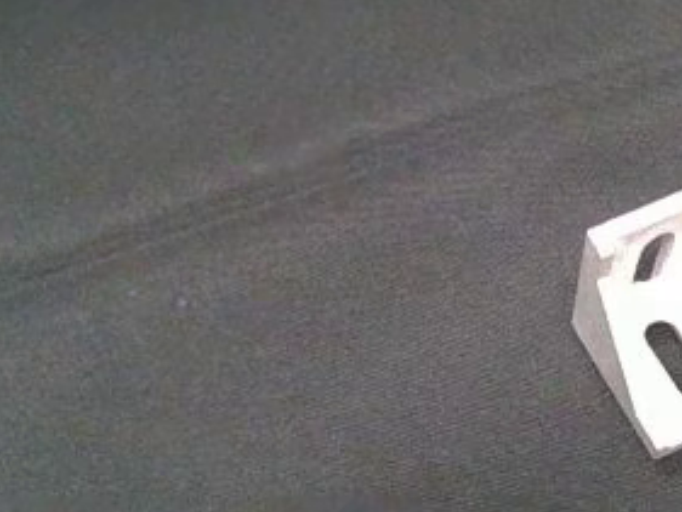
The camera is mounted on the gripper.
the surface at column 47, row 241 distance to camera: 10.4 inches.
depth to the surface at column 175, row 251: 10.1 inches.
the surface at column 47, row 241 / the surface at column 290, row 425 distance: 3.5 inches.
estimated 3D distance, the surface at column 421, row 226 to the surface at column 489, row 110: 1.8 inches.
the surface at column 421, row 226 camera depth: 10.0 inches.
